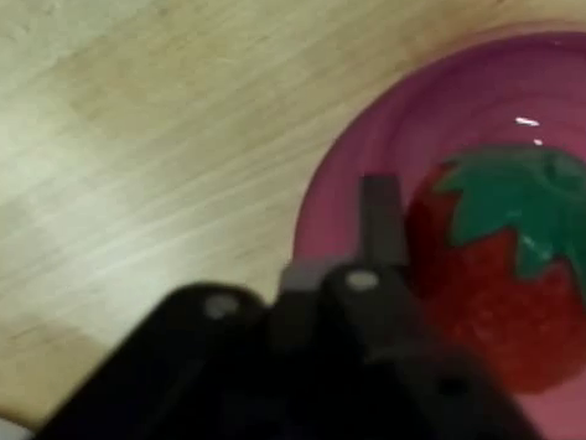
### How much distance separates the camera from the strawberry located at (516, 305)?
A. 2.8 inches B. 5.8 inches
B.

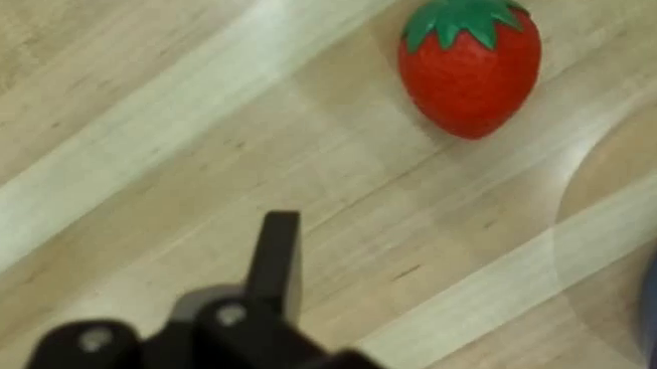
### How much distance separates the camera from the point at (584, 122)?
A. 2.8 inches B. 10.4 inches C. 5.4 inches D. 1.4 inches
B.

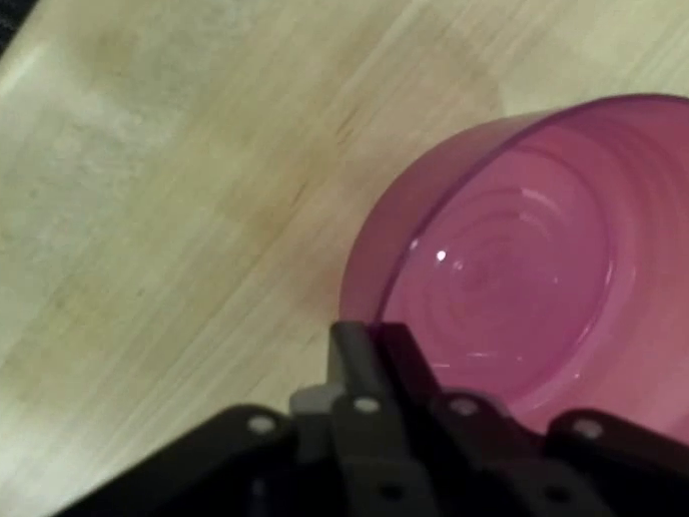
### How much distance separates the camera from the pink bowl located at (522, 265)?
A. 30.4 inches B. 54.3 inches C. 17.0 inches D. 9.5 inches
D.

